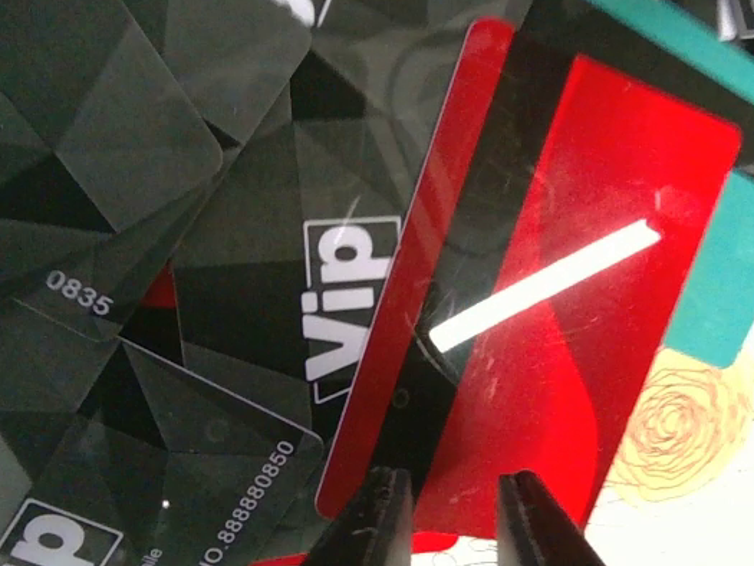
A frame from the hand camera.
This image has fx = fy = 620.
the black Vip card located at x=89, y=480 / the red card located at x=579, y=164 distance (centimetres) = 9.2
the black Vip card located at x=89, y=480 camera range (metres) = 0.094
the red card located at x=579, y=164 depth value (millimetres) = 105
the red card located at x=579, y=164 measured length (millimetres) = 87
